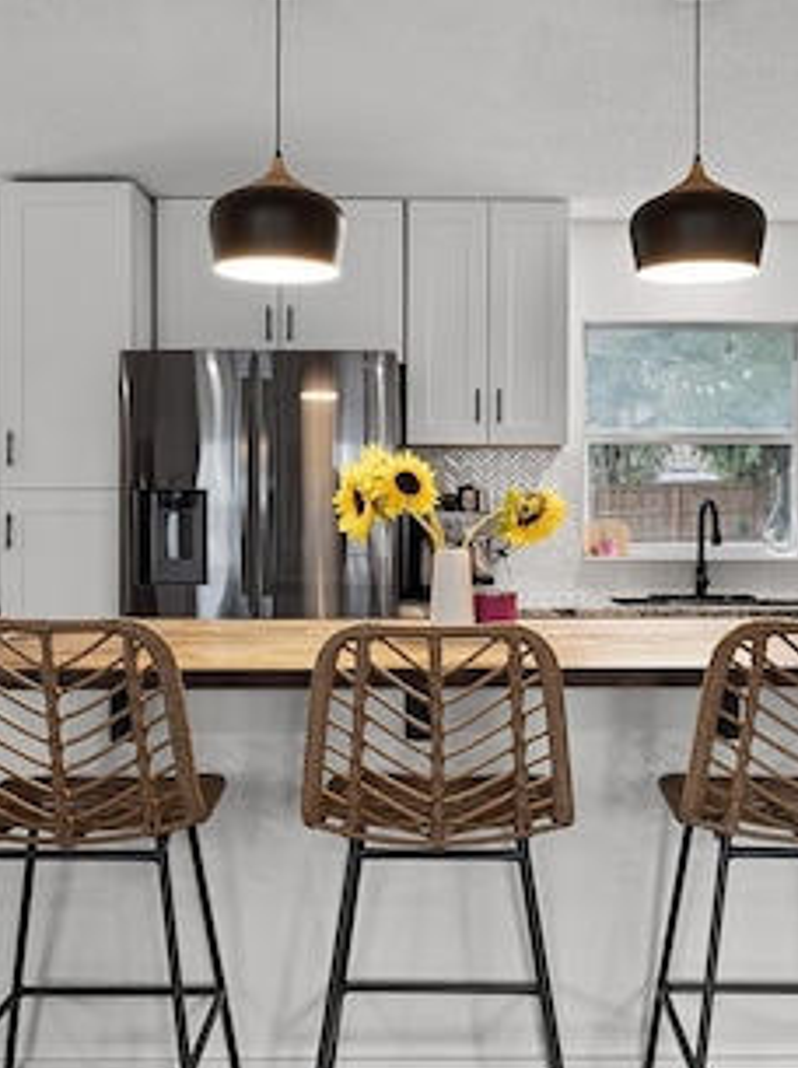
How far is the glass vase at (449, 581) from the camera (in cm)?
308.0
